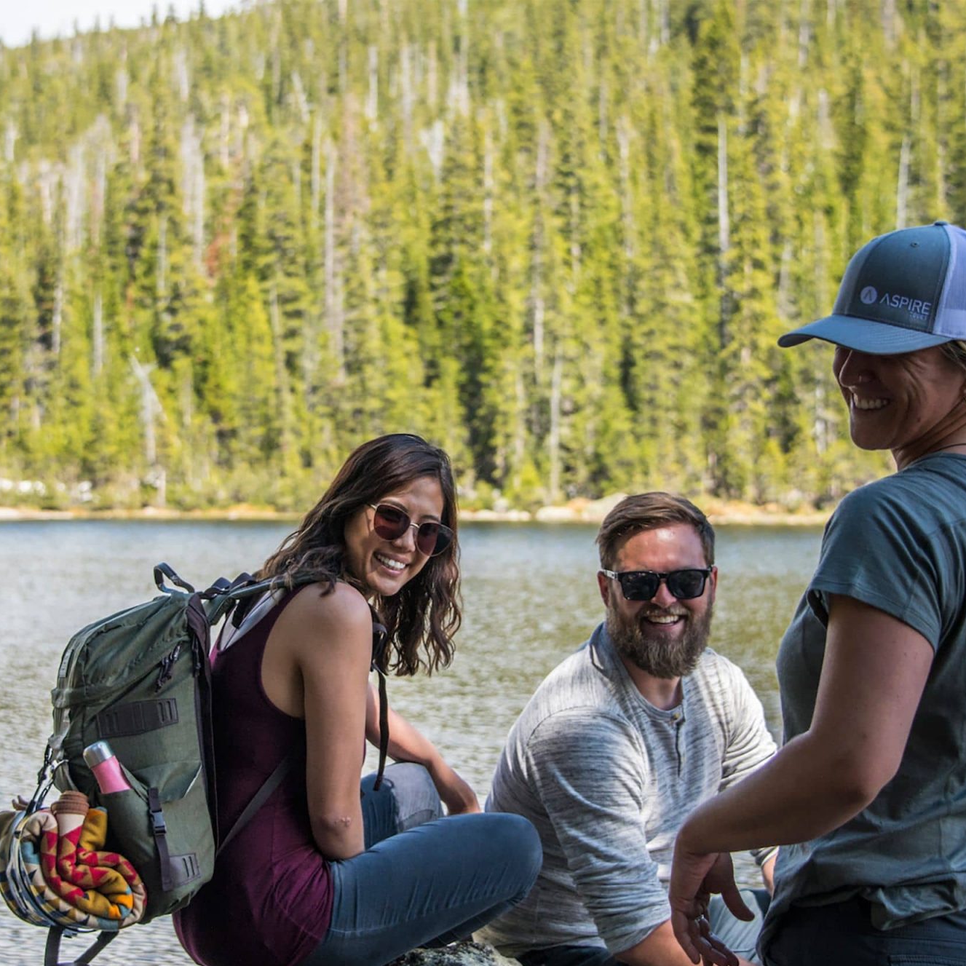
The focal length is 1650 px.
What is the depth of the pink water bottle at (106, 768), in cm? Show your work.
Endpoints: (93, 743), (117, 793)
Actual span ≈ 9.0 cm
Span in the image = sqrt((117 - 93)^2 + (793 - 743)^2) = 55 px
Depth = focal length * actual span / span in the image = 1650 * 9.0 / 55 = 270.0 cm
